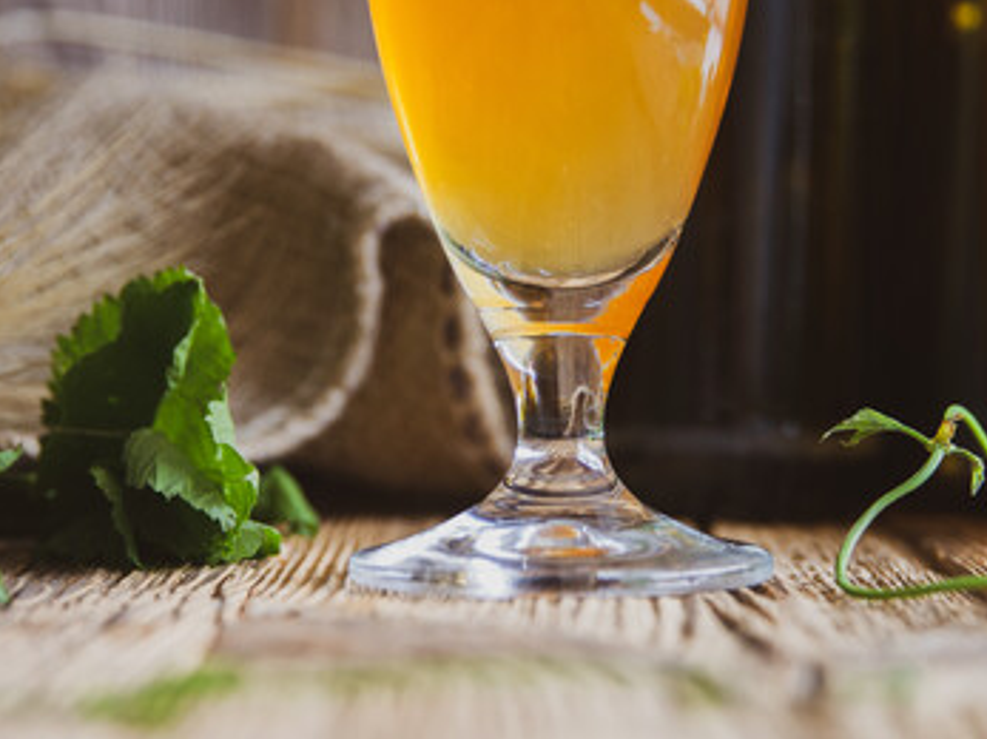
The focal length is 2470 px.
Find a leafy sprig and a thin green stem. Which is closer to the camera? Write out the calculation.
Leafy sprig: pixel (155, 436), depth ≈ 41.4 cm
Thin green stem: pixel (940, 584), depth ≈ 36.8 cm
Compare the depths: 36.8 < 41.4
Answer: thin green stem
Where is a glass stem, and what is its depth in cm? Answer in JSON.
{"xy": [561, 413], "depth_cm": 41.9}
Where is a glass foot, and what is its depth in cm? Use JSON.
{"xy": [558, 552], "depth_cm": 39.6}
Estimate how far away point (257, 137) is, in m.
0.54
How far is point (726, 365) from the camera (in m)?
0.53
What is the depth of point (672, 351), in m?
0.53
